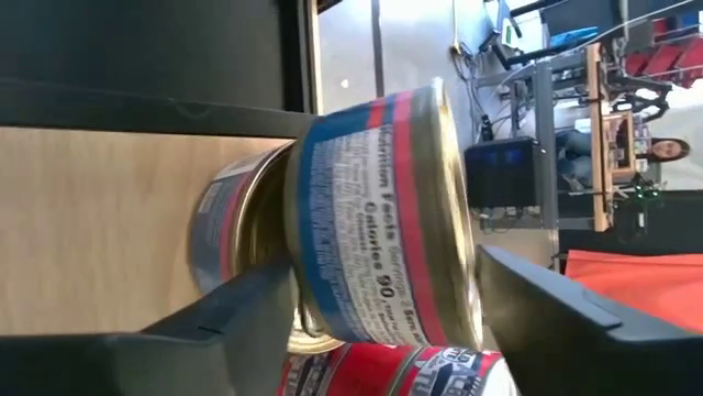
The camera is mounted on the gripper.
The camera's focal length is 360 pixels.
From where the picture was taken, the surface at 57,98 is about 0.105m away.
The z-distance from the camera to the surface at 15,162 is 0.106m.
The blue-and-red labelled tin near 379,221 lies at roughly 0.094m from the camera.
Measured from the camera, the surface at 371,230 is 0.095m away.
